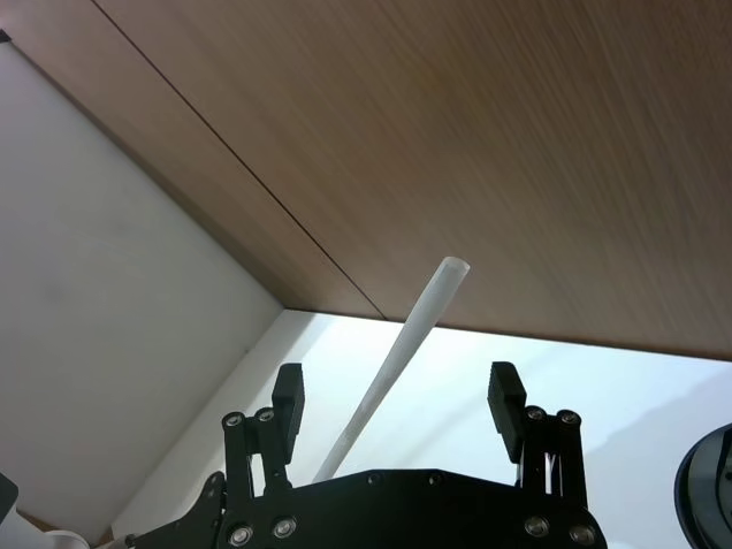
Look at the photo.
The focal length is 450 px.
nearer item, point (320, 386) vs point (219, 58): point (219, 58)
closest to lens, point (66, 376) or point (616, 27): point (616, 27)
line length point (219, 58) to point (579, 344) (cm): 44.1
line length point (320, 386) to point (4, 343) (cm): 50.8
